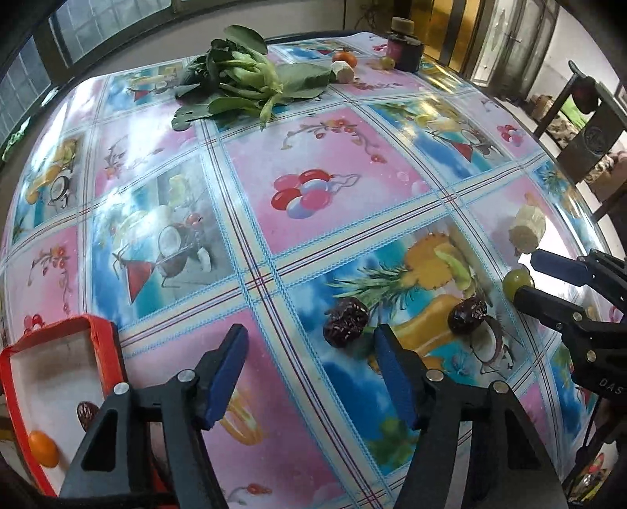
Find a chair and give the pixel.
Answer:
(588, 129)

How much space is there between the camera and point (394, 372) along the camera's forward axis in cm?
8.5

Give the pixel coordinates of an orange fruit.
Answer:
(42, 448)

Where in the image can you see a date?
(87, 413)

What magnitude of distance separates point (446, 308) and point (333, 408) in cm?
8.7

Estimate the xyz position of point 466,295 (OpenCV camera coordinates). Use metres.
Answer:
(0.099, 0.020, 0.131)

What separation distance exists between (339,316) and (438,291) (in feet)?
0.219

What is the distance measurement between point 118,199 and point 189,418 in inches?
8.35

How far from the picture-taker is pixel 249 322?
0.127 meters

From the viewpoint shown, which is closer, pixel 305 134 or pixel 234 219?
pixel 234 219

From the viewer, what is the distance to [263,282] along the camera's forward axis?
136 mm

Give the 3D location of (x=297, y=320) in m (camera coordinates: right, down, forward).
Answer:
(-0.007, 0.030, 0.127)

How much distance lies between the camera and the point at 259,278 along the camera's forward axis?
0.448ft

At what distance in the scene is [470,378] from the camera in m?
0.111

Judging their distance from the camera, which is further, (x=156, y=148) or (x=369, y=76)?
(x=369, y=76)

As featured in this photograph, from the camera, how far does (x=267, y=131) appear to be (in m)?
0.189

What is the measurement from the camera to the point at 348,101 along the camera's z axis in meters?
0.210

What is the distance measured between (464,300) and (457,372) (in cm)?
4.6

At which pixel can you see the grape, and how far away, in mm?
(517, 285), 116 mm

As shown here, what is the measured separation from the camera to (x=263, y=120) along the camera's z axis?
186 millimetres

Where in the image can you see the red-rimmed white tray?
(58, 376)

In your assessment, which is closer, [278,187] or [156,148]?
[278,187]
